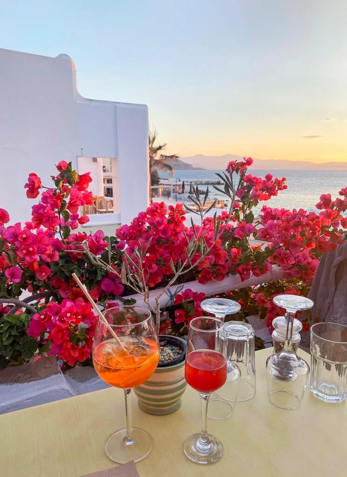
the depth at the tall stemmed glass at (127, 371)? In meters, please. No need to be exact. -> 0.59
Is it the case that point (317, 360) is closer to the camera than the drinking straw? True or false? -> false
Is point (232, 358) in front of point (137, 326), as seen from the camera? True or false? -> false
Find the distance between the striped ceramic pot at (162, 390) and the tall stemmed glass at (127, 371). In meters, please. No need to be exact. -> 0.10
